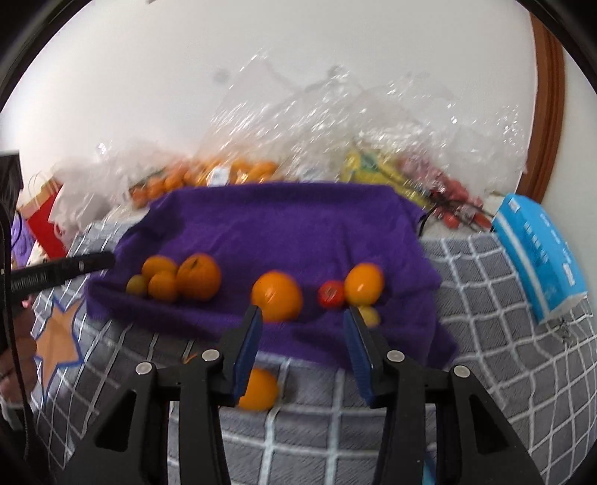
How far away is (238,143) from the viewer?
342 mm

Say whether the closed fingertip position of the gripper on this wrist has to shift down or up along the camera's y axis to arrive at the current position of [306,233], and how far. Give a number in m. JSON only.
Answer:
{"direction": "up", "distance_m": 0.060}

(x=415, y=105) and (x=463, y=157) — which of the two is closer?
(x=415, y=105)

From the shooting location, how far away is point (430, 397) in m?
0.060

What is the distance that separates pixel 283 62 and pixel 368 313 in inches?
15.65

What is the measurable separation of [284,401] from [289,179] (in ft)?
0.896

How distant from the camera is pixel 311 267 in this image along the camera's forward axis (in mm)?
230

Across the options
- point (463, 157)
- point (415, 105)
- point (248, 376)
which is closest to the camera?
point (248, 376)

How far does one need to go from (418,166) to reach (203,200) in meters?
0.310

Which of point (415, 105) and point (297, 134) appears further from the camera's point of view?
point (297, 134)

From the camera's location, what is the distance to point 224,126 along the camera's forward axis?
32.8 centimetres

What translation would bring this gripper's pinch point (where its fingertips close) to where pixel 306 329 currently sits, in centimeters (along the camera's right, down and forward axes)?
(0.1, 1.3, 1.8)

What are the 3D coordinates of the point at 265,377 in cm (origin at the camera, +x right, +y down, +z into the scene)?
(-2.5, 8.4, 14.0)

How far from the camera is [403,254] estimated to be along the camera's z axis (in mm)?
203

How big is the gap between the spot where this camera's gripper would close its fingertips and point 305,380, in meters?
0.062

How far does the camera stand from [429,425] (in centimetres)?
10.3

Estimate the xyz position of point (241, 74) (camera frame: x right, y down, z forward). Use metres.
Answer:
(-0.090, -0.266, 0.254)

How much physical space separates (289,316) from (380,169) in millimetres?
237

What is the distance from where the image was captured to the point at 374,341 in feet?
0.291

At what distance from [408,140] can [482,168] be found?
0.167m

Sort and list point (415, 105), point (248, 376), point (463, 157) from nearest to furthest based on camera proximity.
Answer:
point (248, 376), point (415, 105), point (463, 157)

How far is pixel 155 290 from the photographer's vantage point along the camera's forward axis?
0.607 ft

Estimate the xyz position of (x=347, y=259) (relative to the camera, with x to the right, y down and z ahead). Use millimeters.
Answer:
(46, 5, 232)

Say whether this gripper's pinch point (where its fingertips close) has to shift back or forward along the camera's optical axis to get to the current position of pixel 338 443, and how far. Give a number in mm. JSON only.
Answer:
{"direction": "back", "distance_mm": 19}

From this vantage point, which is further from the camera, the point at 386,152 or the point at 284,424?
the point at 386,152

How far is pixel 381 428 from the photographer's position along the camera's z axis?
10.9 cm

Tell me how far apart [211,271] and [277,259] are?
0.073m
